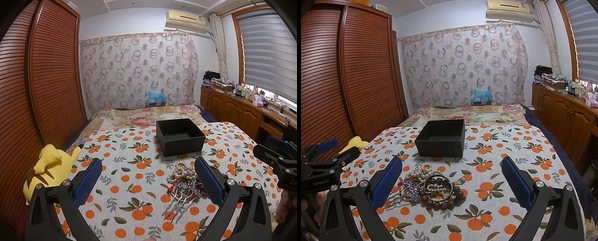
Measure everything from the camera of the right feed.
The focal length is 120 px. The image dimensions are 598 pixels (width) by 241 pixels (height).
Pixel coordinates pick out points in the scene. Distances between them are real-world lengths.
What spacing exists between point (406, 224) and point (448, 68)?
2.23 m

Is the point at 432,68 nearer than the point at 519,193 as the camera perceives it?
No

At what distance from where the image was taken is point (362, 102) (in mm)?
851

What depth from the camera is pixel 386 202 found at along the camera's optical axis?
20.0 cm

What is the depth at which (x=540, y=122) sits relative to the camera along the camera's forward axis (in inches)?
37.91

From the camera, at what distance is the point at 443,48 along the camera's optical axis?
1939 millimetres

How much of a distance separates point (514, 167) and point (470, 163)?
0.724 feet

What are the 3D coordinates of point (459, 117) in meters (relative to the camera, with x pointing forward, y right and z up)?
(1.382, 0.111, 0.040)

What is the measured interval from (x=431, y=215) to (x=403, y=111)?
4.917 feet

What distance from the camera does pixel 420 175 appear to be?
0.25m

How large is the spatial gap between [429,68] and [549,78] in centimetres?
202.5

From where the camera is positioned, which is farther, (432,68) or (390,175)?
(432,68)

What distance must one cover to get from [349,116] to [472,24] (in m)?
2.27

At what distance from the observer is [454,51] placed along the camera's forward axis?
193.2 cm

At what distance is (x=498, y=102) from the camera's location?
6.874 feet

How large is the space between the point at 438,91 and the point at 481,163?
2108 mm

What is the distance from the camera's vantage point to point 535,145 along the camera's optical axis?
30.5 centimetres

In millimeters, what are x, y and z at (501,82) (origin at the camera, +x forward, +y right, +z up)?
(1955, 926, 682)

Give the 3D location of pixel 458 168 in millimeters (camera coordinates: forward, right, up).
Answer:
(285, 23, -118)

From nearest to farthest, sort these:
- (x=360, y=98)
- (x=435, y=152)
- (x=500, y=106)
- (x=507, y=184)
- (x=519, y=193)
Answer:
1. (x=519, y=193)
2. (x=507, y=184)
3. (x=435, y=152)
4. (x=360, y=98)
5. (x=500, y=106)

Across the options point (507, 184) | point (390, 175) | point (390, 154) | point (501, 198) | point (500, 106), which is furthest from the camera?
point (500, 106)

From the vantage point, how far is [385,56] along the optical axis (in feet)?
3.63

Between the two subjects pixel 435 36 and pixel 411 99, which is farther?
pixel 411 99
